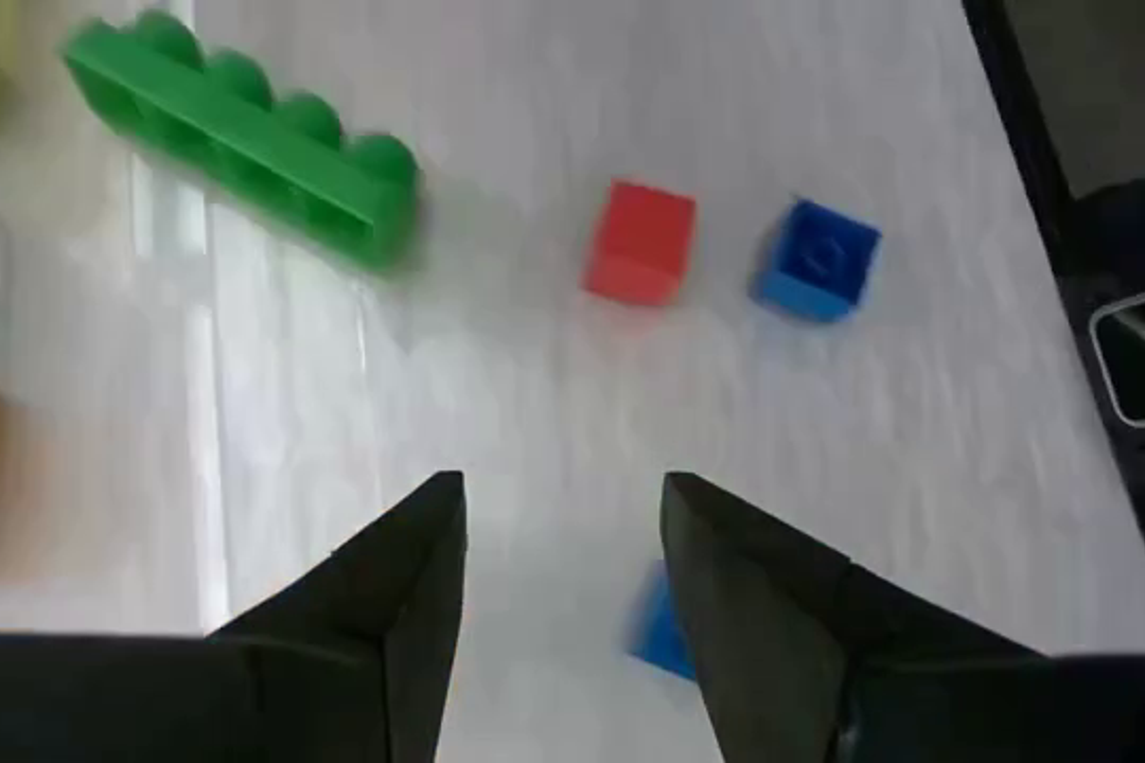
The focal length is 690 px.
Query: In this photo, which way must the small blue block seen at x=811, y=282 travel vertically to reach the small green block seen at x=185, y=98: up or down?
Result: up
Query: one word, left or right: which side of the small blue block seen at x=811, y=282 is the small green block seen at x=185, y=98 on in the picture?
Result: left
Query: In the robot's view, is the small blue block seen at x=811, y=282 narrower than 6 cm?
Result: yep
